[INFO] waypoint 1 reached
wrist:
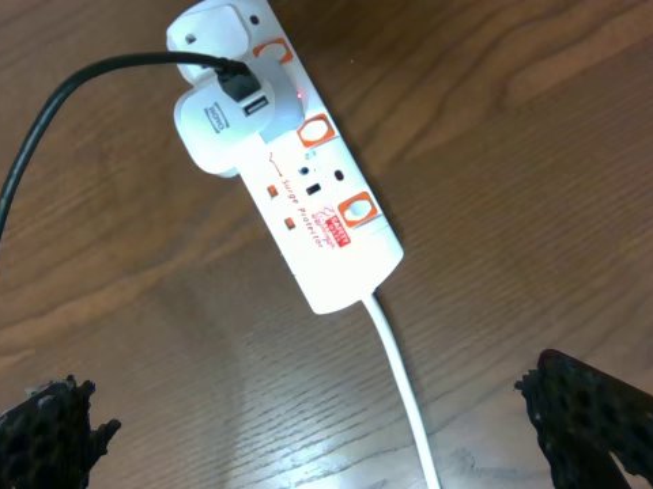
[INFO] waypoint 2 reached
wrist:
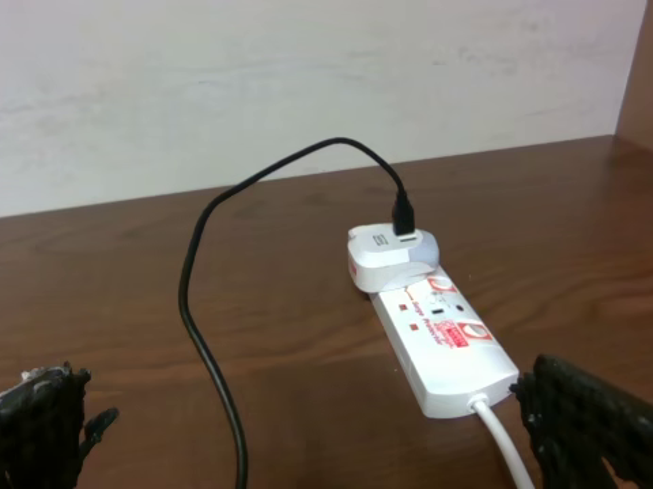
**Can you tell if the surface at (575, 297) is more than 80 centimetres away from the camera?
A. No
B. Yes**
A.

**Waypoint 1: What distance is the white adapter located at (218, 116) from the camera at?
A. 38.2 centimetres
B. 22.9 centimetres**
B.

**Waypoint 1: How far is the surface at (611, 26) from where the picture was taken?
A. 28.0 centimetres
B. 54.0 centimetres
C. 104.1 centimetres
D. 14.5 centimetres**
A.

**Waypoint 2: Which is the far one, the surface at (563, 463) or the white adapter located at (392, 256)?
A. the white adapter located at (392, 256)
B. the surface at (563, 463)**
A.

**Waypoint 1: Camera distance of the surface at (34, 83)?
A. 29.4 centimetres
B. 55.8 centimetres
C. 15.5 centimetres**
A.

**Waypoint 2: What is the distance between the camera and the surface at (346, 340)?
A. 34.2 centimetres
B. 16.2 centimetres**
A.

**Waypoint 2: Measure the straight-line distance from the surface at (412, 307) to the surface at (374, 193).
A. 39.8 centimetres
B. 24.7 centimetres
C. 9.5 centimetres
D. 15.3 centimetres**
B.

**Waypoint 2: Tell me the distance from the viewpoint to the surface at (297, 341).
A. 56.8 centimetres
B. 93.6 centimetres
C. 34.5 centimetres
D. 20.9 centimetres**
C.

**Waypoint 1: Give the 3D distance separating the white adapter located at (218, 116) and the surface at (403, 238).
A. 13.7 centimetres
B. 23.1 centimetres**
A.

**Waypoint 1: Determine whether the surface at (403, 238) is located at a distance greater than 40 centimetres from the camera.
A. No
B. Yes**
A.

